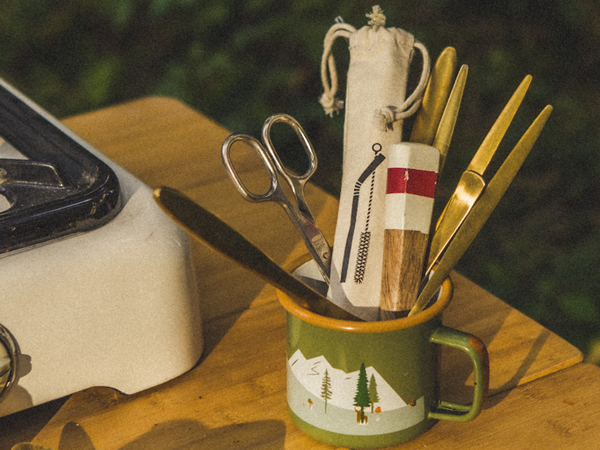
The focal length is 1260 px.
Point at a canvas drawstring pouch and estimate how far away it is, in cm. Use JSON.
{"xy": [366, 150], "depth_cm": 67.4}
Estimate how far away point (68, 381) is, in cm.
71.7
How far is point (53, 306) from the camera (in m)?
0.690
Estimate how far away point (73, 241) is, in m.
0.698
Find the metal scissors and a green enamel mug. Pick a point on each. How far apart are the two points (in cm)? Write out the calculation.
Metal scissors: pixel (277, 191), depth ~ 68.5 cm
Green enamel mug: pixel (374, 375), depth ~ 66.7 cm
Difference across the image ~ 11.2 cm
Depth difference = 68.5 - 66.7 = 1.8 cm
Total distance = sqrt(difference across the image**2 + depth difference**2) = sqrt(11.2**2 + 1.8**2) = 11.3 cm
